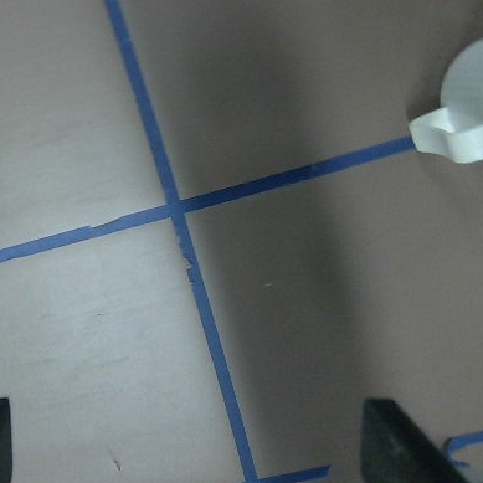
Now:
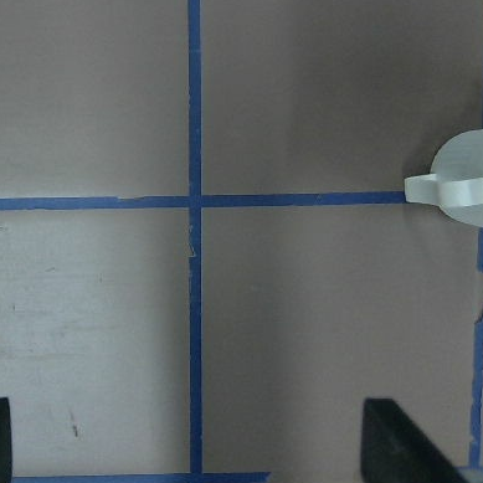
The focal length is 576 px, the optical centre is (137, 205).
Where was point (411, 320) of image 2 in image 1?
[454, 275]
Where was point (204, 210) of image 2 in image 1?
[188, 215]
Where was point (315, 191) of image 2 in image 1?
[309, 162]
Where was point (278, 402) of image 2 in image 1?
[322, 393]
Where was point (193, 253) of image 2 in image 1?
[189, 264]
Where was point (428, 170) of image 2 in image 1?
[438, 103]
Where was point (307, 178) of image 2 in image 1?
[295, 149]
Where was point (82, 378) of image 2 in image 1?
[108, 413]
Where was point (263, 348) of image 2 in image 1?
[291, 342]
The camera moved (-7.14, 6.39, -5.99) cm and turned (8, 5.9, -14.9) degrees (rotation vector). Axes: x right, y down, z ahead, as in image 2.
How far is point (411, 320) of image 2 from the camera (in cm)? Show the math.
Same point in image 1: (454, 275)
Lens distortion: small
With the camera's turn undone = (454, 275) rotated by (-8, -5.9, 14.9) degrees = (353, 424)
Disparity in y = 424 - 320 = 104 px
Pixels from centre = 424 - 205 = 219 px
Depth = (focal length × move down - pixels from centre × move ahead) / disparity = (576 × 6.39 - 219 × (-5.99)) / 104 = (3680.64 - (-1311.81)) / 104 = 4992.45 / 104 = 48.0 cm
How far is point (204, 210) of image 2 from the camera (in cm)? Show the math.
Same point in image 1: (188, 215)
Lens distortion: small
With the camera's turn undone = (188, 215) rotated by (-8, -5.9, 14.9) degrees = (115, 300)
Disparity in y = 300 - 210 = 90 px
Pixels from centre = 300 - 205 = 95 px
Depth = (focal length × move down - pixels from centre × move ahead) / disparity = (576 × 6.39 - 95 × (-5.99)) / 90 = (3680.64 - (-569.05)) / 90 = 4249.69 / 90 = 47.2 cm
